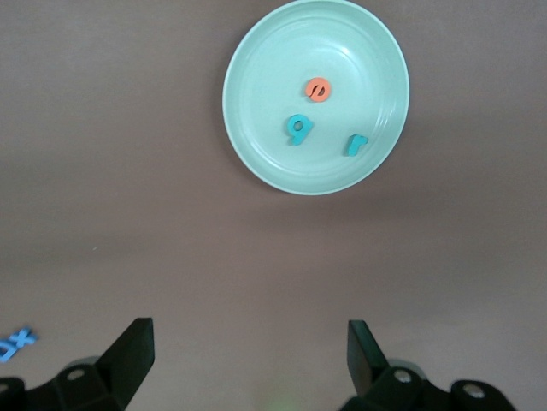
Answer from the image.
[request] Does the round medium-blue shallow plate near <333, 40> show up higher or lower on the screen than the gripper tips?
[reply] higher
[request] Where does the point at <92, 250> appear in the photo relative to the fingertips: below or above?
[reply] above
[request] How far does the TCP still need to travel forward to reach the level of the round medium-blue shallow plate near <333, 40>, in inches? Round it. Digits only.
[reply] 8
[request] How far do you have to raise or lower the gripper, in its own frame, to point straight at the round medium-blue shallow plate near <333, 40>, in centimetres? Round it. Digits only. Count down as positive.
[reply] -21
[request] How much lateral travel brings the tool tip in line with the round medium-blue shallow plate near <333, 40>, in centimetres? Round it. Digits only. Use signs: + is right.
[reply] 7
